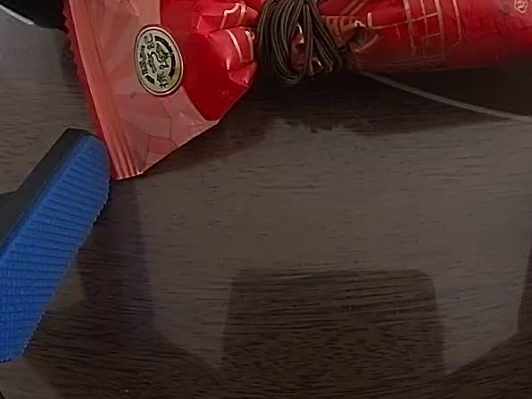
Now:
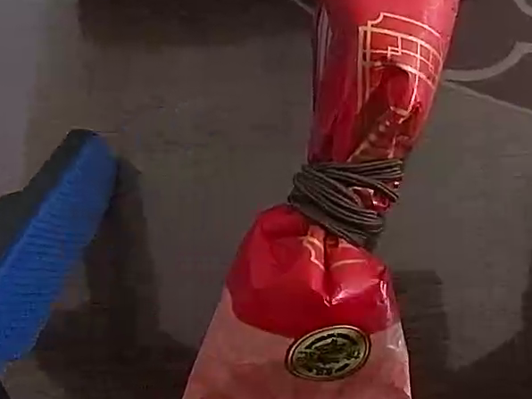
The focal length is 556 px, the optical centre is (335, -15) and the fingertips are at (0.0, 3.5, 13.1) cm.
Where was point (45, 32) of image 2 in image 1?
[9, 34]
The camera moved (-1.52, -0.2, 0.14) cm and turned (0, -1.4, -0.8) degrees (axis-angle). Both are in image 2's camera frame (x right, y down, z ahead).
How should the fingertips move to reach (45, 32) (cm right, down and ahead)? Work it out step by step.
Same point in image 1: (9, 34)
Lens distortion: too large to triangulate
Estimated depth ~ 14.1 cm
Right of the camera ~ -8.1 cm
Down from the camera ~ 1.3 cm
From the fingertips = (right, down, depth) - fingertips = (-8.1, 1.3, 14.1) - (0.0, 3.5, 13.1) = (-8.1, -2.2, 1.0) cm
If I closed now, would that point be between the fingertips? no
